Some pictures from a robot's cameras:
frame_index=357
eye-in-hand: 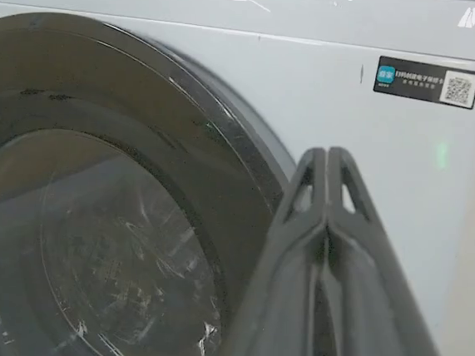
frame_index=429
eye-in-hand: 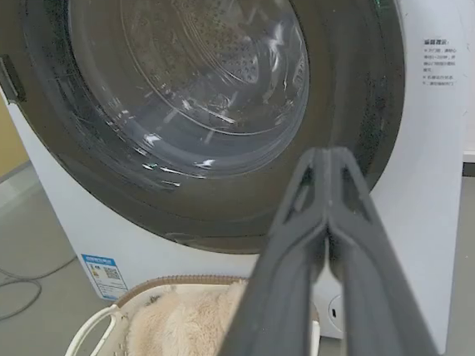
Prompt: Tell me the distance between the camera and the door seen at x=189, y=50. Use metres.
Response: 0.517 m.

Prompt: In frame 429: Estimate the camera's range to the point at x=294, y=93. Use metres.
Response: 0.484 m.

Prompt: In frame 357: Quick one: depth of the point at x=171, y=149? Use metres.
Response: 0.304 m.

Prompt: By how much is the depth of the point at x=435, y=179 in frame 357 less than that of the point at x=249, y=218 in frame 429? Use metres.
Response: 0.254 m.

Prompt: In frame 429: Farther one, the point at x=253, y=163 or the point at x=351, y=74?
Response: The point at x=253, y=163.

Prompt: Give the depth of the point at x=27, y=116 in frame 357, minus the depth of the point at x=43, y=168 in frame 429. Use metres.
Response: -0.305 m.

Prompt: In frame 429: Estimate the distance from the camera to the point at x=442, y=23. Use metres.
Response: 0.328 m.

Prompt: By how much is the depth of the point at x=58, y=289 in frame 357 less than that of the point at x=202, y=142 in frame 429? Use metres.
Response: 0.099 m.

